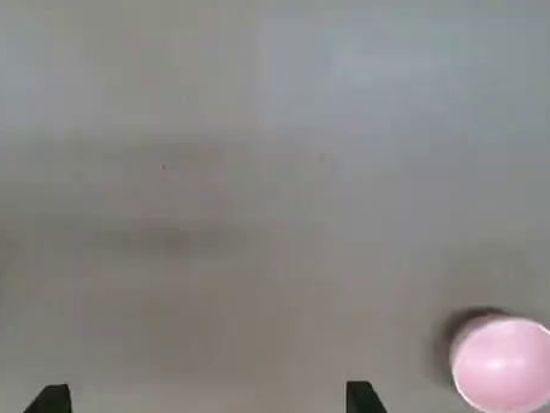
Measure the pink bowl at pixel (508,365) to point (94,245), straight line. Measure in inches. Roughly 20.9 in.
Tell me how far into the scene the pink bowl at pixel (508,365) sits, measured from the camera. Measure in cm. Close to 58.0 cm.
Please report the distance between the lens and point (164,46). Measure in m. 0.519 m from the camera.
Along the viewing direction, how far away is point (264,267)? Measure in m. Roughly 0.572 m from the viewpoint.
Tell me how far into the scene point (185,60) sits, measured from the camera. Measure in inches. It's 20.6 in away.
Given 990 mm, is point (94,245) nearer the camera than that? yes
